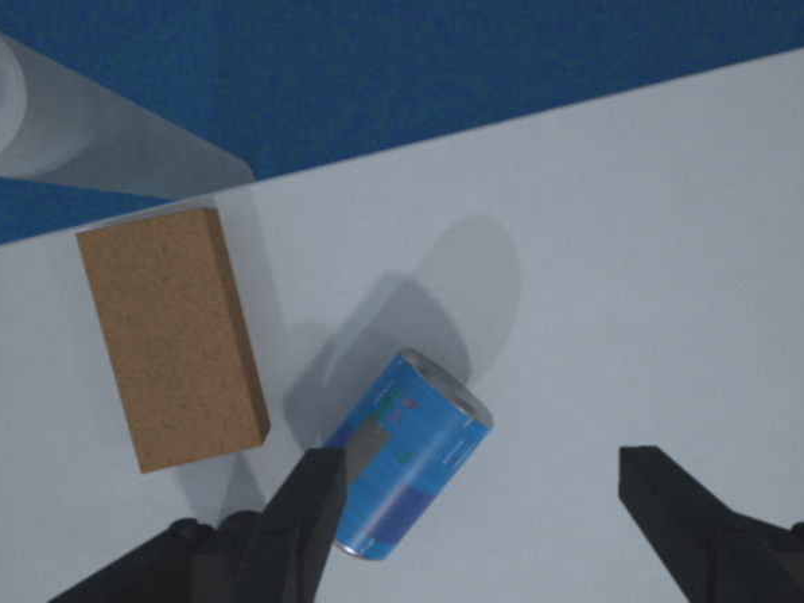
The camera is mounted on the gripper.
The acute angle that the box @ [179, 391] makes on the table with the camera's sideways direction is 78°.
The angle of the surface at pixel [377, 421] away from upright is 45°.
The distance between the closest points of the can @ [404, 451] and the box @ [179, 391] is 2.9 cm.
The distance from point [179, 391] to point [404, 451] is 13.9 cm.
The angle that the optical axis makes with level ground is 82°.
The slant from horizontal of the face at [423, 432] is 7°.
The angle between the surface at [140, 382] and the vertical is 90°.
